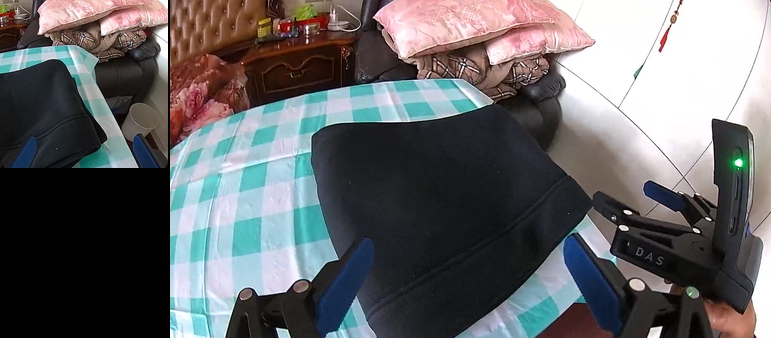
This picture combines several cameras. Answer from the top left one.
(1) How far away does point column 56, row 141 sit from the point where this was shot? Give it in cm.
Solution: Approximately 18.1 centimeters.
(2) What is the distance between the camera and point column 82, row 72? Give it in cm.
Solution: Approximately 45.2 centimeters.
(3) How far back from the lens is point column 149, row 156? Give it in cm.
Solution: Approximately 7.6 centimeters.
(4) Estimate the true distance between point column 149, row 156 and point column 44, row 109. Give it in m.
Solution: Approximately 0.198 meters.
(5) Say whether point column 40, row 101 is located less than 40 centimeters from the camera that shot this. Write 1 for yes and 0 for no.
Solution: 1
